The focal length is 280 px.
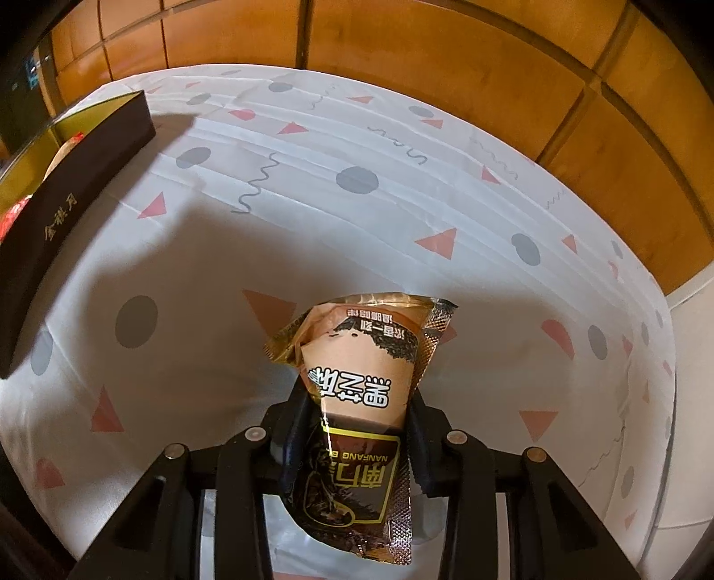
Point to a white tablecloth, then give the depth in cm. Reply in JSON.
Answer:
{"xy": [358, 213], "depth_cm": 16.6}

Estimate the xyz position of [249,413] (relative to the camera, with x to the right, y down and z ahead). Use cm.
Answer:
(-4.7, 4.5, 11.0)

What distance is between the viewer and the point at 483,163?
0.222 m

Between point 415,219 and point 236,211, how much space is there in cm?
11.6

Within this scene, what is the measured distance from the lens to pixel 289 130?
196mm

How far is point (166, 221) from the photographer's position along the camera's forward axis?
0.142 metres

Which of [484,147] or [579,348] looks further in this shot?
[484,147]

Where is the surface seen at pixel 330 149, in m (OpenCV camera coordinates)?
(-0.019, -0.128, 0.191)

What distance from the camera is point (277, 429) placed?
0.258 feet

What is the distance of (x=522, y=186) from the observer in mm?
222

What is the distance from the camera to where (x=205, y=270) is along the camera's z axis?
0.439 ft

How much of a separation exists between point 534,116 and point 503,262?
25.1 cm

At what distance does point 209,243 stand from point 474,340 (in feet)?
0.532

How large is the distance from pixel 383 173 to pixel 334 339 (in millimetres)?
145

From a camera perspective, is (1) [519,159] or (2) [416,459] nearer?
(2) [416,459]

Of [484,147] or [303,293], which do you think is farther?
[484,147]

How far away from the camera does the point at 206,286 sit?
13.0cm

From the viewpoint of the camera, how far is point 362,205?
6.66 inches
